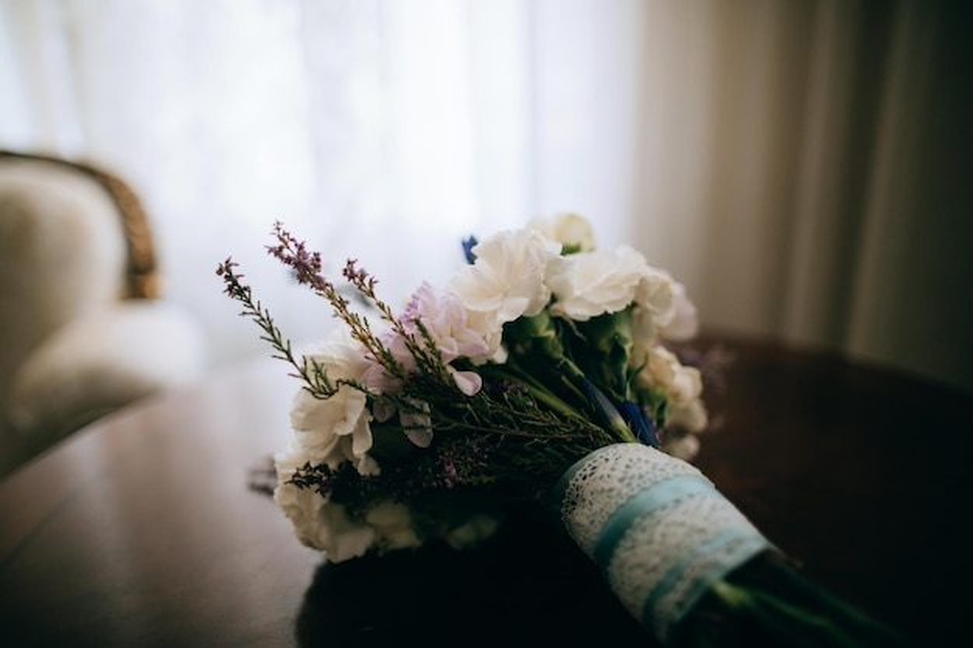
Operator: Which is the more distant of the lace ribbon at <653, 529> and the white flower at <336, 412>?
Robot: The white flower.
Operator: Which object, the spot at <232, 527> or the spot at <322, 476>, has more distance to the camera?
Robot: The spot at <232, 527>.
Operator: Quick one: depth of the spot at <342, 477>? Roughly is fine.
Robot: About 379 millimetres.
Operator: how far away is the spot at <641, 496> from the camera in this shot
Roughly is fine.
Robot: About 319 millimetres.
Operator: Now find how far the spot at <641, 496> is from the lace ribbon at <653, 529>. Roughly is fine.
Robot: About 15 millimetres.
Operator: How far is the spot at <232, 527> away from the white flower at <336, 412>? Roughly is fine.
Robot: About 182 millimetres.
